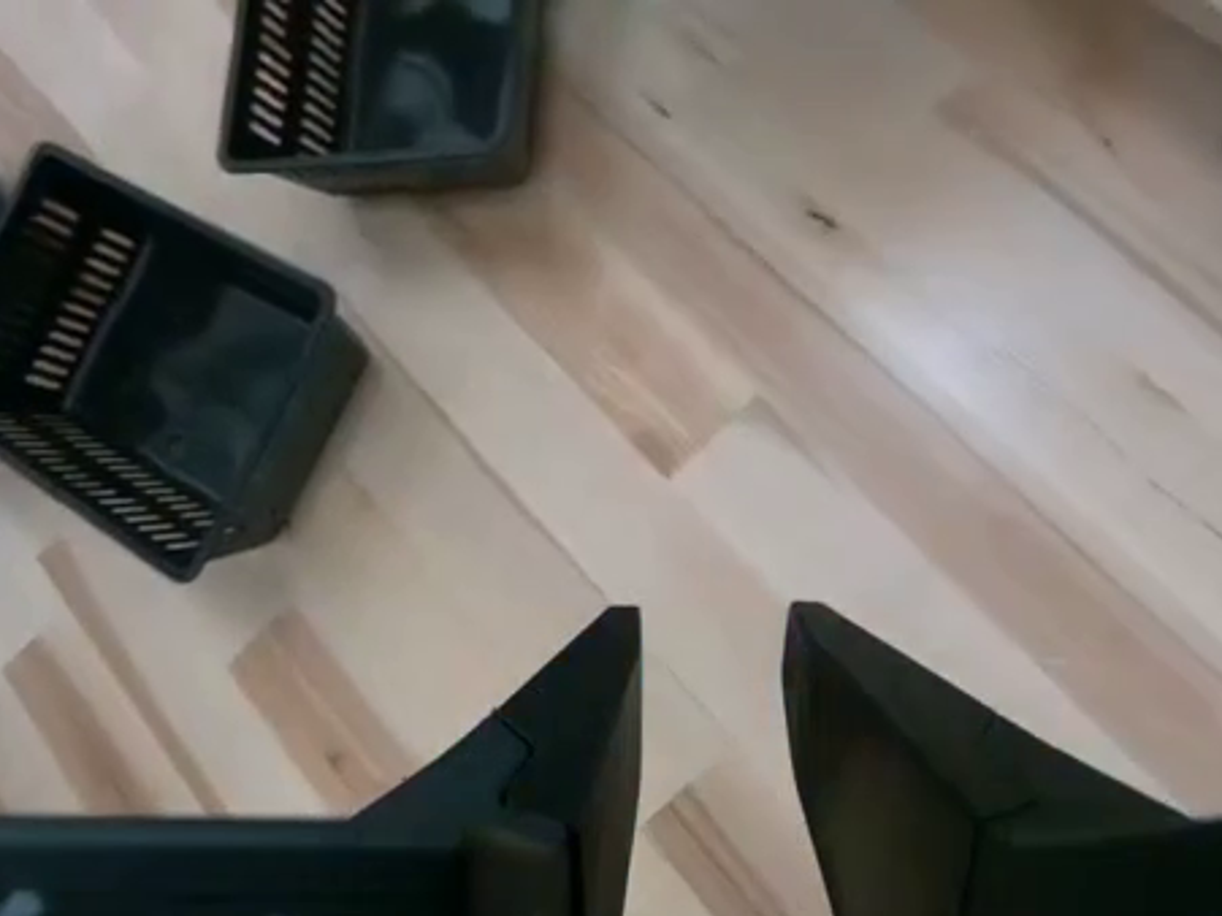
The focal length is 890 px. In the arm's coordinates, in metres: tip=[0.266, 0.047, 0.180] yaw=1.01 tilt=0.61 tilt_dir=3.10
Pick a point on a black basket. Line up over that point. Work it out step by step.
Black basket: at (150, 361)
Spot straight below the gripper: (855, 639)
Gap right in the picture ≈ -0.287 m
Gap up in the picture ≈ 0.115 m
Picture right, in the arm's axes = (cos(yaw), sin(yaw)) = (cos(1.01), sin(1.01)) = (0.532, 0.847)
Picture up, in the arm's axes = (-sin(yaw), cos(yaw)) = (-0.847, 0.532)
Move = gap right * picture right + gap up * picture up = -0.287 * (0.532, 0.847) + 0.115 * (-0.847, 0.532) = (-0.250, -0.182) m
Target = tip + move = (0.266, 0.047) + (-0.250, -0.182) = (0.016, -0.135) m
Distance to move = sqrt((-0.250)^2 + (-0.182)^2) = 0.309 m
Lined up before the move (within 0.02 m)? 0.309 >= 0.02, so no
